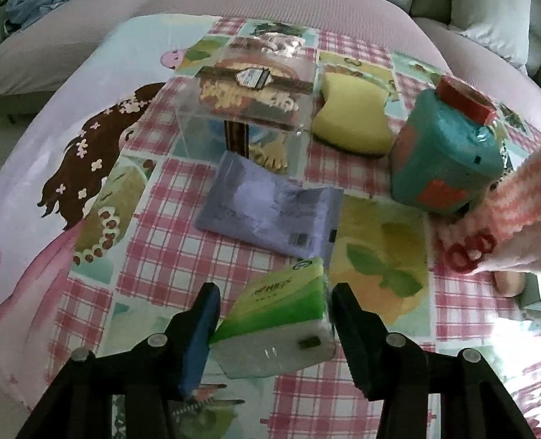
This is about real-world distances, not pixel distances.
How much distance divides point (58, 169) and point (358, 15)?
0.64 m

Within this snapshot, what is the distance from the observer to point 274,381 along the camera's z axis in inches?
5.89

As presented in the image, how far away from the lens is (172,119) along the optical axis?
0.805 feet

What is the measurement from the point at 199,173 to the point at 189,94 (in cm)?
6.8

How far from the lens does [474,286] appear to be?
0.19m

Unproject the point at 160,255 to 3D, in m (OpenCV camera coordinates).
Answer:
(-0.080, 0.026, 0.183)

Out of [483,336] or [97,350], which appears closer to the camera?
[97,350]

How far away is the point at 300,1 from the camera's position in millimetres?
463

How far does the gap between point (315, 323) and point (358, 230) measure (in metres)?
0.14

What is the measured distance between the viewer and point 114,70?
27.6 cm

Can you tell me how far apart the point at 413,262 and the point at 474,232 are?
60mm

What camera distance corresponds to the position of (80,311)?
0.15 meters

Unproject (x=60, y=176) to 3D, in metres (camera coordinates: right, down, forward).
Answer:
(-0.201, -0.041, 0.199)

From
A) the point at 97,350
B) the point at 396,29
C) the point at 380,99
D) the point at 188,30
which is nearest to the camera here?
the point at 97,350

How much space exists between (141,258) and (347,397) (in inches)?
6.85

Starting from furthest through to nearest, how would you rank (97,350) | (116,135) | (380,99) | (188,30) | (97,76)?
1. (188,30)
2. (97,76)
3. (380,99)
4. (116,135)
5. (97,350)

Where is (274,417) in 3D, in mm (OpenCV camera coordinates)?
(2, 125, 136)

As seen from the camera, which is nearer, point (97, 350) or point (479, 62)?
point (97, 350)

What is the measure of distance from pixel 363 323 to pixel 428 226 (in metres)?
0.17

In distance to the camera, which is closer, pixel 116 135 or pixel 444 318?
pixel 444 318

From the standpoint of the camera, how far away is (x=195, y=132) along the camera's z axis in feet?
0.74

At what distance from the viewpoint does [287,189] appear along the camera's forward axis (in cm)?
20.5

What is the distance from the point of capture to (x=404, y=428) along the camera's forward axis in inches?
1.63
